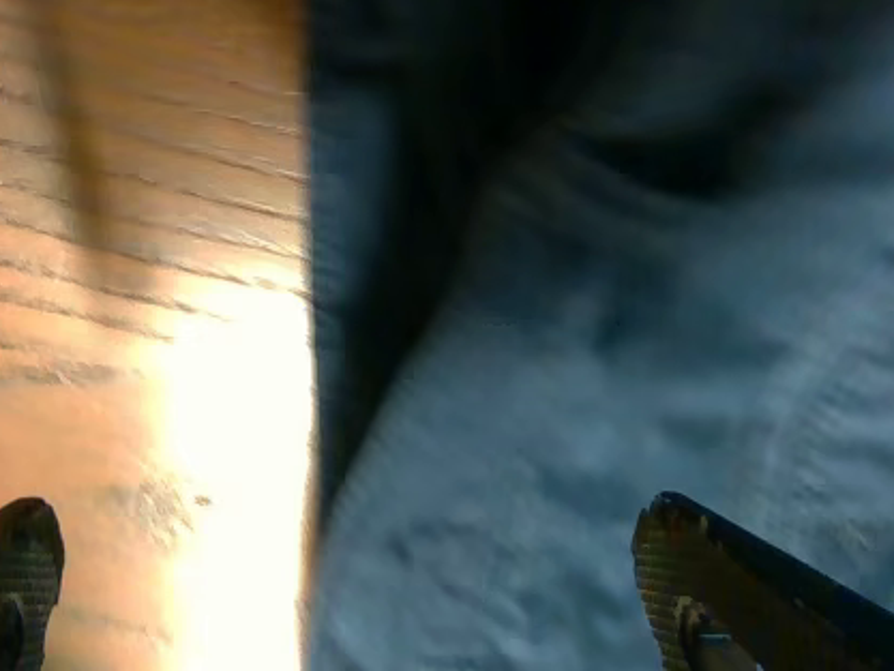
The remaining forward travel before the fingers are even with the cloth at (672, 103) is 5.3 centimeters.
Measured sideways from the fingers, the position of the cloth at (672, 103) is 5.7 centimeters to the right.
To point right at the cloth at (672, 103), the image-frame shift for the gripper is up.
